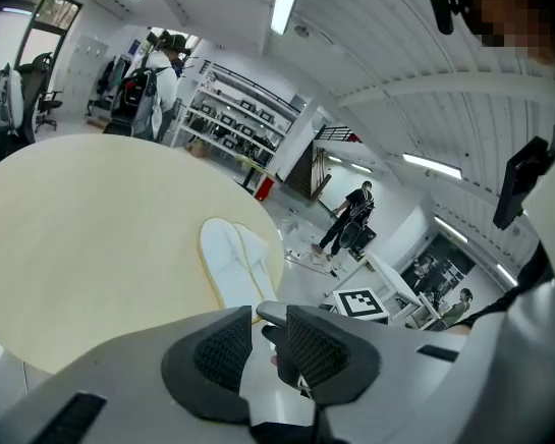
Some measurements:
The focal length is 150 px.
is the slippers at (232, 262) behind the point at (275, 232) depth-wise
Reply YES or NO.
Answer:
NO
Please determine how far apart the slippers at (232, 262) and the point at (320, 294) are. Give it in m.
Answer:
About 1.797 m apart.
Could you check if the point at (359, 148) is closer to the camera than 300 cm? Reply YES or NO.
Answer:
NO
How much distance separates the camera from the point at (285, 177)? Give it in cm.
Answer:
About 559.6 cm.
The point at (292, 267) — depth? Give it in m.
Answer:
It's roughly 1.931 m from the lens.
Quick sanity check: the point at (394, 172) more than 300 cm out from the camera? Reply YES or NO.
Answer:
YES
